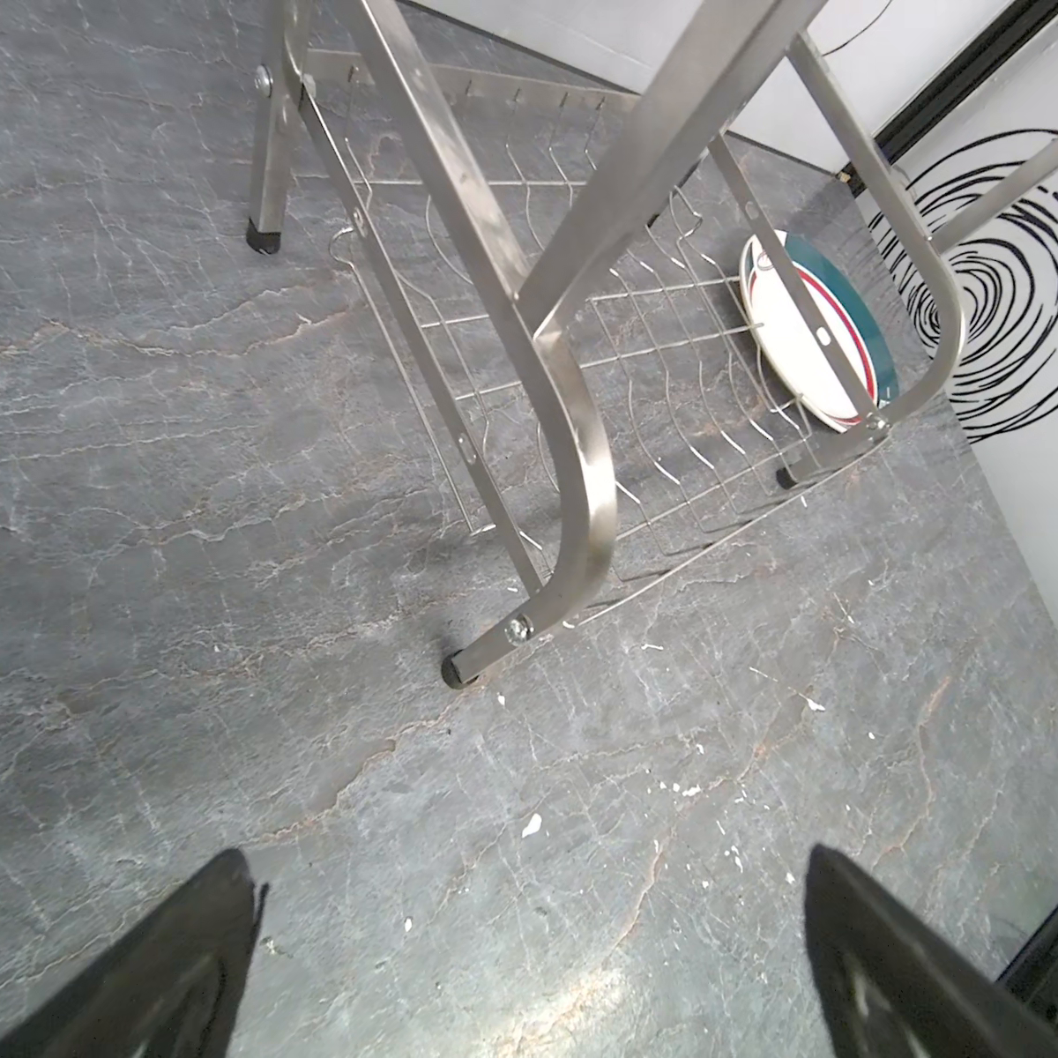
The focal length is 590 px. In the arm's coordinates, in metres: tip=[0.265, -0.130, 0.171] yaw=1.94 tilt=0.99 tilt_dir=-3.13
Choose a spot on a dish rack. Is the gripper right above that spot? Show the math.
Dish rack: at (553, 295)
Spot straight below the gripper: (322, 853)
Error right in the image ≈ 0.008 m
Error up in the image ≈ 0.121 m
Image right, in the arm's axes = (cos(yaw), sin(yaw)) = (cos(1.94), sin(1.94)) = (-0.361, 0.933)
Image up, in the arm's axes = (-sin(yaw), cos(yaw)) = (-0.933, -0.361)
Move = error right · image right + error up · image up = 0.008 · (-0.361, 0.933) + 0.121 · (-0.933, -0.361) = (-0.116, -0.036) m
New position = tip + move = (0.265, -0.130) + (-0.116, -0.036) = (0.149, -0.166) m
Length of the move = √((-0.116)² + (-0.036)²) = 0.121 m
Lined up (within 0.02 m)? 0.121 ≥ 0.02, so no
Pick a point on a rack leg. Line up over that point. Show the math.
Rack leg: at (271, 134)
Spot straight below the gripper: (322, 853)
Error right in the image ≈ -0.070 m
Error up in the image ≈ 0.259 m
Image right, in the arm's axes = (cos(yaw), sin(yaw)) = (cos(1.94), sin(1.94)) = (-0.361, 0.933)
Image up, in the arm's axes = (-sin(yaw), cos(yaw)) = (-0.933, -0.361)
Move = error right · image right + error up · image up = -0.070 · (-0.361, 0.933) + 0.259 · (-0.933, -0.361) = (-0.216, -0.159) m
New position = tip + move = (0.265, -0.130) + (-0.216, -0.159) = (0.049, -0.289) m
Length of the move = √((-0.216)² + (-0.159)²) = 0.268 m
Lined up before moving (within 0.02 m)? 0.268 ≥ 0.02, so no
